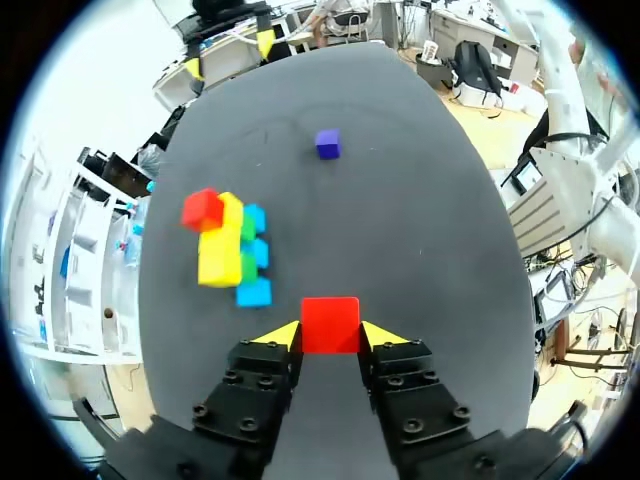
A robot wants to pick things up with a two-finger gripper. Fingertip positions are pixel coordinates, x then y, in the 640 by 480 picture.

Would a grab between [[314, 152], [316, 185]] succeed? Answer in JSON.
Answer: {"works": false, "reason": "finger_hits_object"}

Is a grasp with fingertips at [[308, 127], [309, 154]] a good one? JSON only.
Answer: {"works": false, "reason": "misses"}

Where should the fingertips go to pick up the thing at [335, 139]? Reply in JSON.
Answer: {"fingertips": [[313, 149], [348, 147]]}

